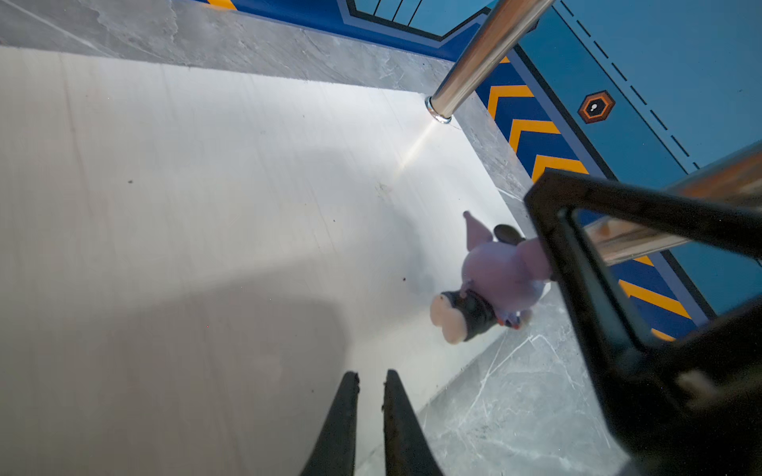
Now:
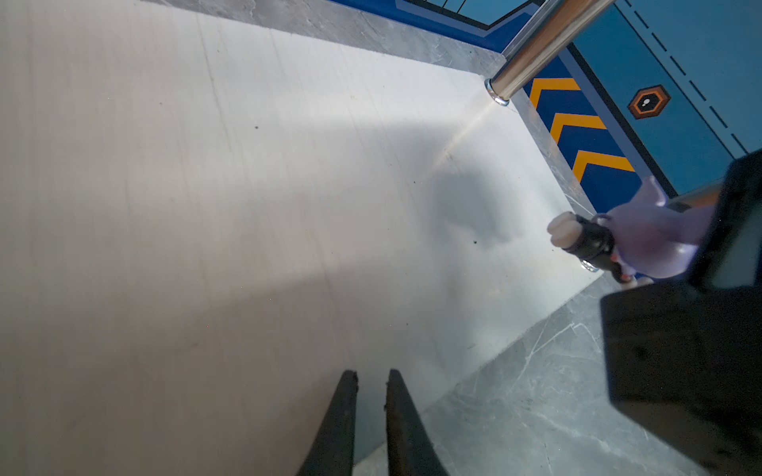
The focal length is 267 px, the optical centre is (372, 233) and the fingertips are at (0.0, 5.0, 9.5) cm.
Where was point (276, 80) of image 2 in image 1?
[164, 122]
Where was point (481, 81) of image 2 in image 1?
[420, 100]
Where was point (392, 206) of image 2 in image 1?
[303, 251]
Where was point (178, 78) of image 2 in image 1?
[25, 132]
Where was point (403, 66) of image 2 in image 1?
[328, 91]
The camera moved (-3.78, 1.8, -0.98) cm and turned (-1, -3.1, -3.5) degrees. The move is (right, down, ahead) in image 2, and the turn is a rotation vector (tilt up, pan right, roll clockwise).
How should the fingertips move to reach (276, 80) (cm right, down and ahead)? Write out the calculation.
In image 1: (164, 122)
Lens distortion: small
Without the rotation = (164, 122) rotated by (1, 3.1, 3.5) degrees = (192, 109)
Disparity in x = 192 - 276 = -84 px
Pixels from centre = 192 - 372 = -180 px
Depth = (focal length * move right - pixels from centre * move ahead) / disparity = (267 * (-3.78) - (-180) * (-0.98)) / (-84) = (-1009.26 - 176.4) / (-84) = -1185.66 / (-84) = 14.1 cm
Right of the camera ≈ -5.1 cm
Down from the camera ≈ -7.5 cm
Offset = (right, down, depth) - fingertips = (-5.1, -7.5, 14.1) - (0.0, 5.0, 9.5) = (-5.1, -12.5, 4.6) cm
If I closed now, would that point be between the fingertips? no
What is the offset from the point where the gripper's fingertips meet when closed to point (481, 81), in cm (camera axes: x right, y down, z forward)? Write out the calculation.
In image 1: (420, 100)
Lens distortion: small
Without the rotation = (420, 100) rotated by (1, 3.1, 3.5) degrees = (444, 96)
Disparity in x = 444 - 481 = -37 px
Pixels from centre = 444 - 372 = 72 px
Depth = (focal length * move right - pixels from centre * move ahead) / disparity = (267 * (-3.78) - 72 * (-0.98)) / (-37) = (-1009.26 - (-70.56)) / (-37) = -938.7 / (-37) = 25.4 cm
Right of the camera ≈ 10.4 cm
Down from the camera ≈ -13.5 cm
Offset = (right, down, depth) - fingertips = (10.4, -13.5, 25.4) - (0.0, 5.0, 9.5) = (10.4, -18.5, 15.9) cm
If I closed now, would that point be between the fingertips? no
